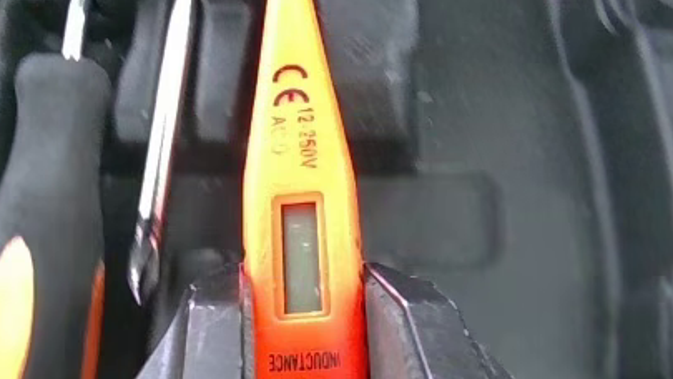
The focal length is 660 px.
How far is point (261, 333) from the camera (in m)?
0.090
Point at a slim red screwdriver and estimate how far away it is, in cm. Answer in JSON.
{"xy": [301, 351], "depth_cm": 8.8}
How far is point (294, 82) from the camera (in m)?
0.108
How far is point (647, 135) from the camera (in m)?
0.112
